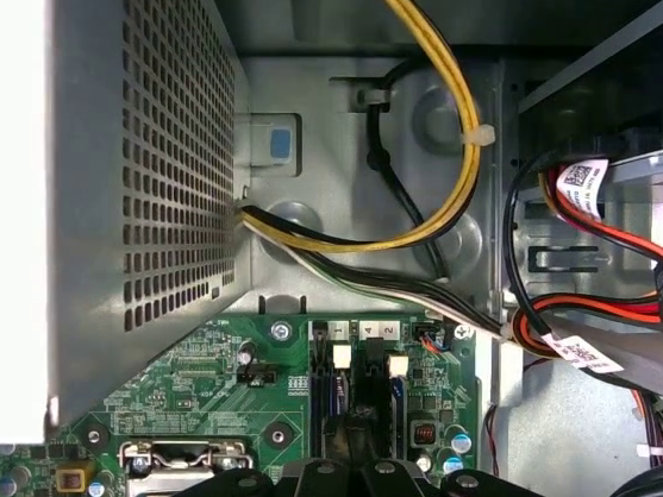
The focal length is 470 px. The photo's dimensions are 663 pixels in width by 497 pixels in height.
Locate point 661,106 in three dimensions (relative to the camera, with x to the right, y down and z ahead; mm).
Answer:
(80, -35, 116)

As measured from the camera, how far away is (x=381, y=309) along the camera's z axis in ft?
0.649

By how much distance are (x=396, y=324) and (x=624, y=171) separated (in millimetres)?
96

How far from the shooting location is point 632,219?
0.201 meters

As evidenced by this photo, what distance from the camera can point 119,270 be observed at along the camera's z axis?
0.064 m

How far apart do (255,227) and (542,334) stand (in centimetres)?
10.3

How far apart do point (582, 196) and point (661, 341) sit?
0.140 ft

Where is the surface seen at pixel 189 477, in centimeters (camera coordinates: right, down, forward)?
(-5.6, 9.1, 18.4)

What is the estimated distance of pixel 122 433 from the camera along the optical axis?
0.187 m

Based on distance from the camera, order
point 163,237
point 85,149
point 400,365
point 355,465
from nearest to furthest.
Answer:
point 85,149 → point 163,237 → point 355,465 → point 400,365

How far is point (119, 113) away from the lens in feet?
0.209

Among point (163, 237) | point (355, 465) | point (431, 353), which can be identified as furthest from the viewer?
point (431, 353)

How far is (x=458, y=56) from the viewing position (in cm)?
19.8

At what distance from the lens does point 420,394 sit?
0.630 feet

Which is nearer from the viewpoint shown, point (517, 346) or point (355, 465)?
point (355, 465)

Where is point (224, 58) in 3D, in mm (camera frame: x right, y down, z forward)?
(-32, -57, 142)

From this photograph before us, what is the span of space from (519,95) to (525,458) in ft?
0.514

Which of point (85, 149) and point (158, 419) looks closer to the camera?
point (85, 149)

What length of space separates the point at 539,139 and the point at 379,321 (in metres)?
0.093

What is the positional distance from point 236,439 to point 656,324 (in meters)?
0.151

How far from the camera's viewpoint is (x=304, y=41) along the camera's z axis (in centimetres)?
18.6

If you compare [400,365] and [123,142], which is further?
[400,365]

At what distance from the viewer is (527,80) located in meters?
0.196
